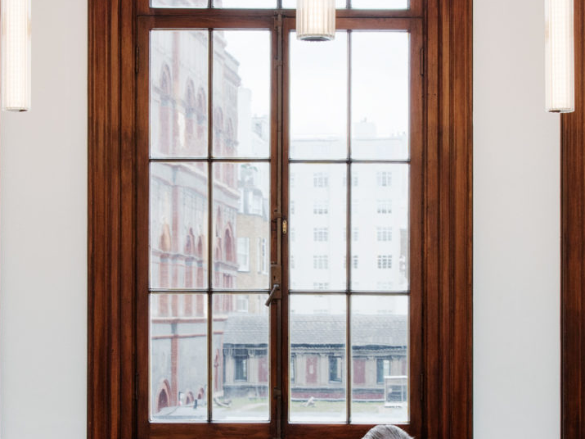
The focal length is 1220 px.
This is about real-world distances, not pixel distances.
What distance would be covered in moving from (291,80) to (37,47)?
120cm

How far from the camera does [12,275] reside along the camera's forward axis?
18.6 ft

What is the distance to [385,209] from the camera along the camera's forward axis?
230 inches

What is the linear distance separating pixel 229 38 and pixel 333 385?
172cm

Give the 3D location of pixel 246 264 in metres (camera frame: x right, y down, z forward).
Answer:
(-0.22, 0.22, 5.83)

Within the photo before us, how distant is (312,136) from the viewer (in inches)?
230

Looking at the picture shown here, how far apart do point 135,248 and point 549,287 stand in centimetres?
195

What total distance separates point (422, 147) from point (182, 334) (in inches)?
57.0

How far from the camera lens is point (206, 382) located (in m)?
5.80

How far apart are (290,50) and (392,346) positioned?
4.89 ft

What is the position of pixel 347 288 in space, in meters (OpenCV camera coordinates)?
(0.26, 0.33, 5.82)

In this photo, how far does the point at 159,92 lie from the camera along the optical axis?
19.0 ft

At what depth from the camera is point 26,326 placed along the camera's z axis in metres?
5.66

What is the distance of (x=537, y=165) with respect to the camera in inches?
227

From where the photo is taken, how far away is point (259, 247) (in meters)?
5.84

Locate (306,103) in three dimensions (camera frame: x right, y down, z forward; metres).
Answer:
(0.07, -0.55, 5.85)

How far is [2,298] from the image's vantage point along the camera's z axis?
5.66m

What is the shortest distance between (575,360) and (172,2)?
100 inches
